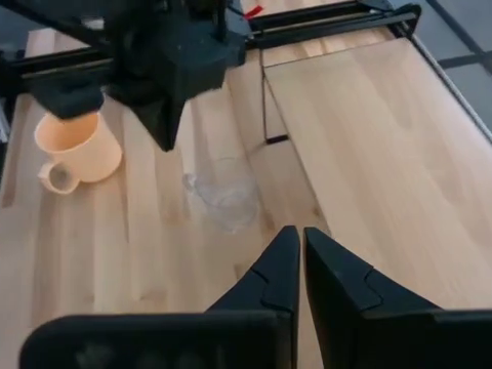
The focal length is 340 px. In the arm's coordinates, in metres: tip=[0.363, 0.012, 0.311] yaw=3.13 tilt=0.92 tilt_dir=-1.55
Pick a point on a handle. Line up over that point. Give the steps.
Handle: at (46, 169)
Spot straight below the gripper: (297, 347)
Error right in the image ~ -0.314 m
Error up in the image ~ 0.194 m
Image right, in the arm's axes = (cos(yaw), sin(yaw)) = (cos(3.13), sin(3.13)) = (-1.000, 0.012)
Image up, in the arm's axes = (-sin(yaw), cos(yaw)) = (-0.012, -1.000)
Move = error right * image right + error up * image up = -0.314 * (-1.000, 0.012) + 0.194 * (-0.012, -1.000) = (0.312, -0.198) m
Goal = tip + move = (0.363, 0.012) + (0.312, -0.198) = (0.675, -0.186) m
Length of the move = sqrt(0.312**2 + (-0.198)**2) = 0.370 m
Lined up already (within 0.02 m)? 0.370 >= 0.02, so no
